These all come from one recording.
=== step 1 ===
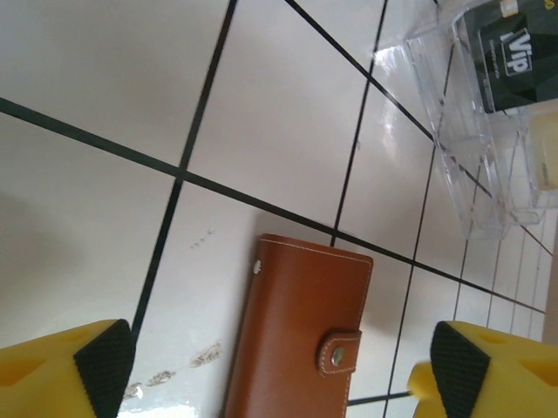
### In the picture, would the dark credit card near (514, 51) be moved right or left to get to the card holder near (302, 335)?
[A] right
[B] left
[B] left

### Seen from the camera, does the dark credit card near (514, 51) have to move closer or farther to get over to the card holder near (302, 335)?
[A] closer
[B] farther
[A] closer

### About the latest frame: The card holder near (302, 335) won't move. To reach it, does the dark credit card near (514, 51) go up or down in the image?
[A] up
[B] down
[B] down

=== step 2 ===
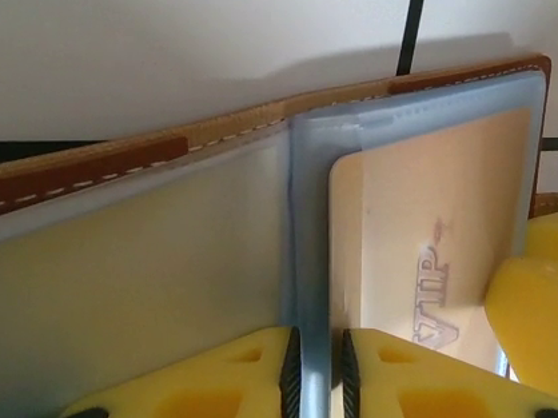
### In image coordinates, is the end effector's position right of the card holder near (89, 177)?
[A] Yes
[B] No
[A] Yes

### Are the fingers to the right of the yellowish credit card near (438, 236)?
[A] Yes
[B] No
[B] No

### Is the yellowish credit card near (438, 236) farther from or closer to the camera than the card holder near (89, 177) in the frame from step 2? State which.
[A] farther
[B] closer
[A] farther

